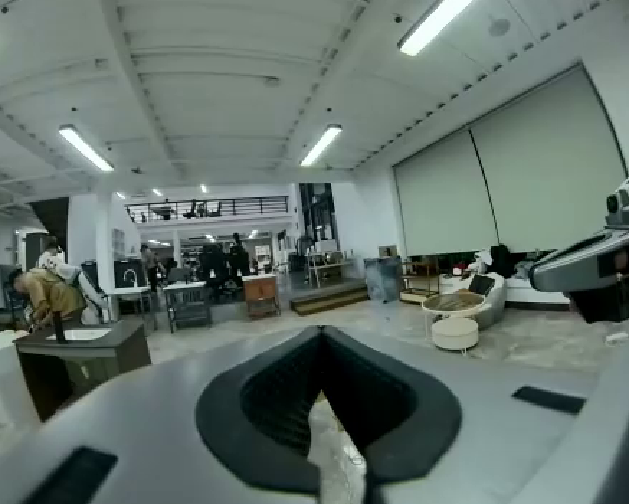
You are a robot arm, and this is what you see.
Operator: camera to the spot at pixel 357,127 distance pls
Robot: 9.8 ft.
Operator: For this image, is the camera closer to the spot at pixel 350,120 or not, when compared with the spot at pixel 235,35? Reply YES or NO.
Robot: NO.
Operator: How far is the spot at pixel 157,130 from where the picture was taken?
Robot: 6.9 ft.
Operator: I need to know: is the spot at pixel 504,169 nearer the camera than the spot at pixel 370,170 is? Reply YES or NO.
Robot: YES.
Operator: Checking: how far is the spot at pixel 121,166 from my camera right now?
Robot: 9.4 ft.
